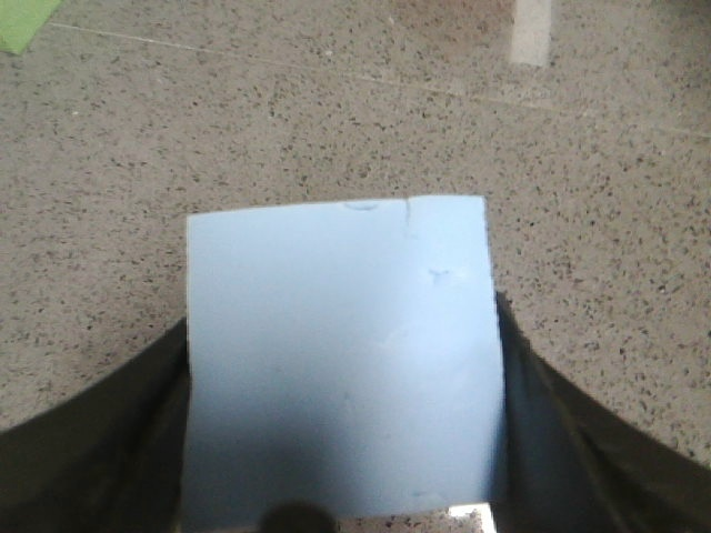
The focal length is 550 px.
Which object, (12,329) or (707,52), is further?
(707,52)

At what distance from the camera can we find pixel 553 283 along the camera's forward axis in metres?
0.241

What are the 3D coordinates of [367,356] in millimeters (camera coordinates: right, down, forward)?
(2, 21, 100)

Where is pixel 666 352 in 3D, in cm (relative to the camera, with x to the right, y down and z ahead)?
(12.9, 4.5, 22.9)

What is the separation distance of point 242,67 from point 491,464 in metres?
0.246

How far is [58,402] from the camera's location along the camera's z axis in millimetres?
222

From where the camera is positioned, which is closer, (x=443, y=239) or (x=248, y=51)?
(x=443, y=239)

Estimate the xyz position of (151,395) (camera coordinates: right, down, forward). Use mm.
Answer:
(-32, 24, 86)

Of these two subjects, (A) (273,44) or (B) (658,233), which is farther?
(A) (273,44)

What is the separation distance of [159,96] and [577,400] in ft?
0.846

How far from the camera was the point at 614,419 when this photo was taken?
0.080 m

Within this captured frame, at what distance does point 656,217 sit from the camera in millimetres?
254

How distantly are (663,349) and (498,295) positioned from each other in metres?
0.152

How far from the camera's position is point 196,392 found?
98mm

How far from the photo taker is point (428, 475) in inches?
3.88

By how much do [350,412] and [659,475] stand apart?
0.161 ft

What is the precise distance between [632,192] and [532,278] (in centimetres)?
6.7

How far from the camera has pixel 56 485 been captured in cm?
6.3

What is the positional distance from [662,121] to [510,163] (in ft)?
0.268

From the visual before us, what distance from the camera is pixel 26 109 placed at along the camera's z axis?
0.279 metres

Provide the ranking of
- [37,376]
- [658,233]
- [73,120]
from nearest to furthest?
[37,376] < [658,233] < [73,120]

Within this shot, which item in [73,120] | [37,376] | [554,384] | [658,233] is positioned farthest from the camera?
[73,120]

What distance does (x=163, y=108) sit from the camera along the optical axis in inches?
10.97
